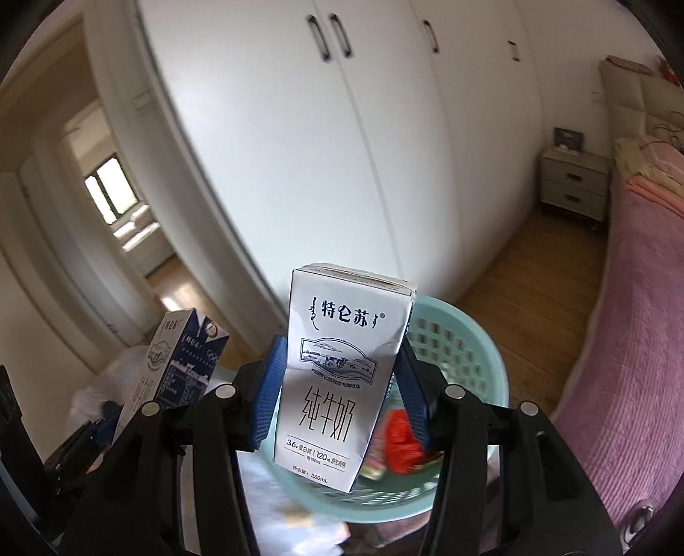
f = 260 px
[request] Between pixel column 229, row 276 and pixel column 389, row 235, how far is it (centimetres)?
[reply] ~71.2 centimetres
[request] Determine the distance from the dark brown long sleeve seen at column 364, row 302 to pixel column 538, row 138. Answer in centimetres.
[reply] I can't find the dark brown long sleeve in this picture.
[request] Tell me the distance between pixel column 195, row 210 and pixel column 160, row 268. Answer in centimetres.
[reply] About 286.3 centimetres.
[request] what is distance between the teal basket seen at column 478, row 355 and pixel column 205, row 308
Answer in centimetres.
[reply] Just about 208.8 centimetres.
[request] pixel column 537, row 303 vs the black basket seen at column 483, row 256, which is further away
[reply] I don't see a black basket.
